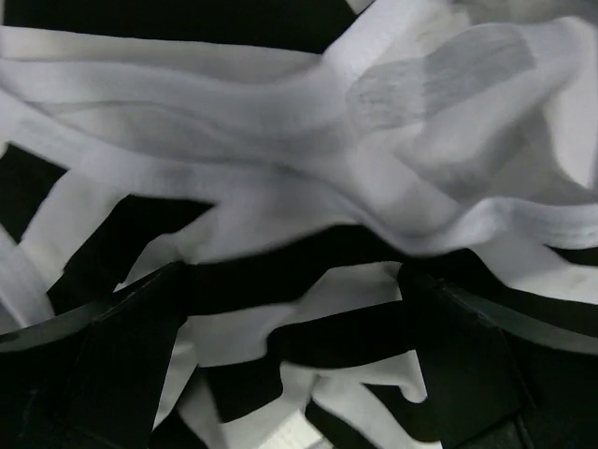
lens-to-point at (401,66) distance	0.11 m
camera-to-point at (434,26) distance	0.11 m
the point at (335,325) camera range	0.14 m
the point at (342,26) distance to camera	0.11 m
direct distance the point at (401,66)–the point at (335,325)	0.09 m
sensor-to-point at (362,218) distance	0.13 m
